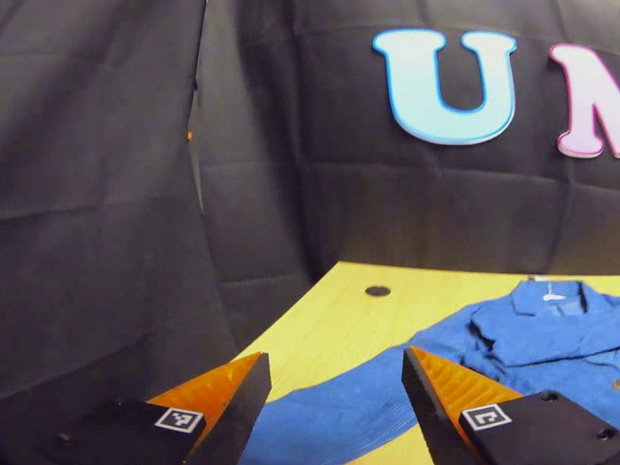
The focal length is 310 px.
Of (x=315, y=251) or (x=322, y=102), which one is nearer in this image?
(x=322, y=102)

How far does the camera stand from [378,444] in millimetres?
234

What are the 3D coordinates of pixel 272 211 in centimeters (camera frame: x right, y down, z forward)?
(-10.9, -6.9, 86.0)

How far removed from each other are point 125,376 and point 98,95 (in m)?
0.802

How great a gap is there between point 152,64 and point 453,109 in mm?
800

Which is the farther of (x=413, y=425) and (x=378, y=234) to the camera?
(x=378, y=234)

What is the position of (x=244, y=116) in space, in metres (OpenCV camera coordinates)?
(-0.191, -0.372, 0.791)

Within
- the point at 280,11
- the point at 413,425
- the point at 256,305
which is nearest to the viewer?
the point at 413,425

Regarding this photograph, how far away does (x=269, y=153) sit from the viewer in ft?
2.682

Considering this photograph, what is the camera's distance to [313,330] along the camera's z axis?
487 mm

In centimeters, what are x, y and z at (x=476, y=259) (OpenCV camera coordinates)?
(41.0, 7.9, 66.9)

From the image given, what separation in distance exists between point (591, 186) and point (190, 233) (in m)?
1.060

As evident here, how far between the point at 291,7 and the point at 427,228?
79.3 cm

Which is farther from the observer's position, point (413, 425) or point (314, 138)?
point (314, 138)

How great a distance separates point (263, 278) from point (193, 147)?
0.497 meters

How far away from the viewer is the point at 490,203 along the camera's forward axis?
611mm

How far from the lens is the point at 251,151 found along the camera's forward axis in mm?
813

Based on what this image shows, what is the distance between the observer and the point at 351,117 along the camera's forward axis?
0.682 metres

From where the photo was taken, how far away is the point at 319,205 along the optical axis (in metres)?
0.811

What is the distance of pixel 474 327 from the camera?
40.0 centimetres

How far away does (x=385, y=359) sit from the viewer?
1.242ft

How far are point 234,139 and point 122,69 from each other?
0.413m

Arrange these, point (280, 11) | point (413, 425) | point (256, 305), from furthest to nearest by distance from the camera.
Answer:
point (256, 305) > point (280, 11) > point (413, 425)
